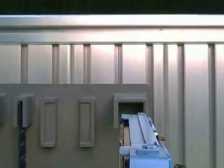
(1) Please tell me the depth of the disk located at column 145, row 162 as seen from the camera.
A. 15.3 in
B. 9.1 in
C. 25.9 in
D. 5.4 in
Solution: D. 5.4 in
(2) What depth does the camera see the point at column 125, row 137 at?
A. 1.8 in
B. 8.1 in
C. 4.9 in
D. 2.9 in
Solution: B. 8.1 in
(3) How much distance separates the camera from the point at column 180, row 144?
A. 26.8 in
B. 15.0 in
C. 8.4 in
D. 4.7 in
Solution: B. 15.0 in
(4) distance camera the point at column 94, row 146
A. 14.7 in
B. 7.7 in
C. 4.0 in
D. 2.1 in
Solution: A. 14.7 in
(5) how far is it the point at column 67, row 89 to the disk located at column 145, row 162
A. 9.7 in
B. 5.7 in
C. 3.4 in
D. 2.0 in
Solution: A. 9.7 in
